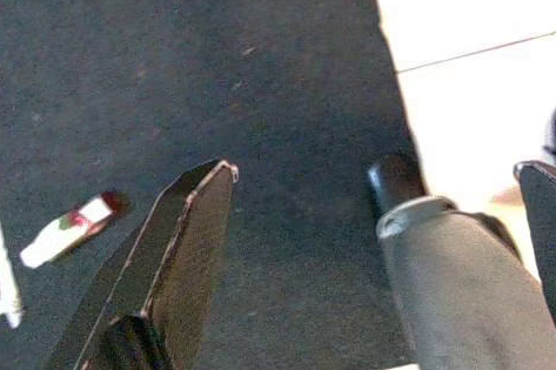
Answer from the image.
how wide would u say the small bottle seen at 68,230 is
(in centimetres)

~4.6 centimetres.

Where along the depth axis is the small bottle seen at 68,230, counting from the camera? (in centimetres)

~67.3 centimetres.

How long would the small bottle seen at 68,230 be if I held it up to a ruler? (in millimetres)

~168 millimetres.

